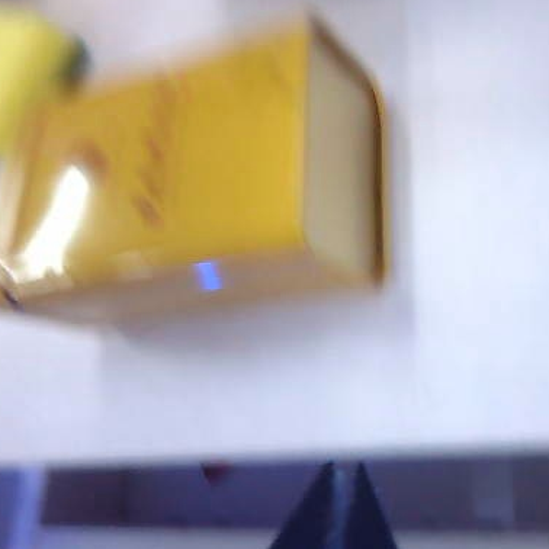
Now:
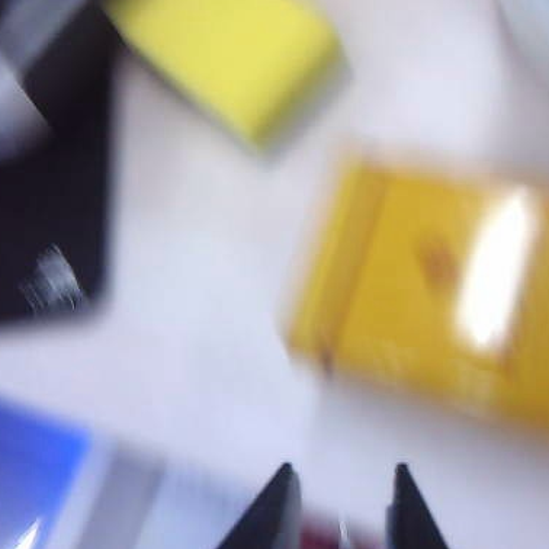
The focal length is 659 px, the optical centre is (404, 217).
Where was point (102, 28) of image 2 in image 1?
out of view
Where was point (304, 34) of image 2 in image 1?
[23, 38]
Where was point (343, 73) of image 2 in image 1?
[89, 65]
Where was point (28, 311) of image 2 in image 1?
out of view
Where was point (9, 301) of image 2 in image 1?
out of view
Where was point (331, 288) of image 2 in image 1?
[5, 230]
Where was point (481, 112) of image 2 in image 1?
[206, 41]
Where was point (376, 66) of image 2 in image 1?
[115, 45]
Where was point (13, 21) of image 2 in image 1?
out of view
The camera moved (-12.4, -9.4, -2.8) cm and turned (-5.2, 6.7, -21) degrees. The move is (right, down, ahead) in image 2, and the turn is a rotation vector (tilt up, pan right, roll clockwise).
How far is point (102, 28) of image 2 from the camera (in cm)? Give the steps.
Same point in image 1: out of view, so can't triangulate
Depth ≈ 35.0 cm
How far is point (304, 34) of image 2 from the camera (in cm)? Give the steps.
Same point in image 1: (23, 38)
Lens distortion: small
Corrected for the turn = (23, 38) rotated by (5.2, -6.7, 21) degrees = (10, -199)
Parallax in x = 10 - 304 = -294 px
Pixels from centre = 10 - 404 = -394 px
Depth = (focal length * move right - pixels from centre * move ahead) / parallax = (659 * (-12.4) - (-394) * (-2.8)) / (-294) = (-8171.6 - 1103.2) / (-294) = -9274.8 / (-294) = 31.5 cm
